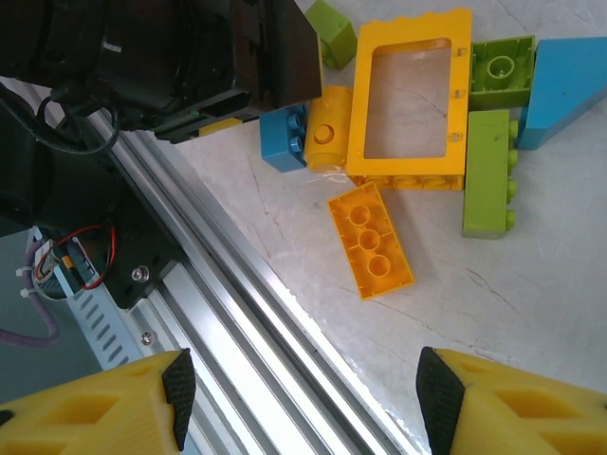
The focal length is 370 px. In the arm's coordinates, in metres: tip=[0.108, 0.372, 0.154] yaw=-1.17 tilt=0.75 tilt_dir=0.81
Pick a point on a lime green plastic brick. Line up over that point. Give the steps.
Lime green plastic brick: pixel (503, 62)
Going straight down, the gripper lands at: (387, 333)
Error right in the image ≈ 0.076 m
Error up in the image ≈ 0.147 m
Image right, in the arm's axes = (cos(yaw), sin(yaw)) = (cos(-1.17), sin(-1.17)) = (0.390, -0.921)
Image up, in the arm's axes = (-sin(yaw), cos(yaw)) = (0.921, 0.390)
Move = error right * image right + error up * image up = 0.076 * (0.390, -0.921) + 0.147 * (0.921, 0.390) = (0.165, -0.013) m
New position = tip + move = (0.108, 0.372) + (0.165, -0.013) = (0.273, 0.359) m
Length of the move = sqrt(0.165^2 + (-0.013)^2) = 0.166 m
Lined up before the move (within 0.02 m)? 0.166 >= 0.02, so no
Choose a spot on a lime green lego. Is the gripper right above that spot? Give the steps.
Lime green lego: pixel (491, 158)
Going straight down, the gripper lands at: (387, 333)
Error right in the image ≈ 0.063 m
Error up in the image ≈ 0.089 m
Image right, in the arm's axes = (cos(yaw), sin(yaw)) = (cos(-1.17), sin(-1.17)) = (0.390, -0.921)
Image up, in the arm's axes = (-sin(yaw), cos(yaw)) = (0.921, 0.390)
Move = error right * image right + error up * image up = 0.063 * (0.390, -0.921) + 0.089 * (0.921, 0.390) = (0.107, -0.023) m
New position = tip + move = (0.108, 0.372) + (0.107, -0.023) = (0.215, 0.349) m
Length of the move = sqrt(0.107^2 + (-0.023)^2) = 0.109 m
Lined up (within 0.02 m)? 0.109 >= 0.02, so no
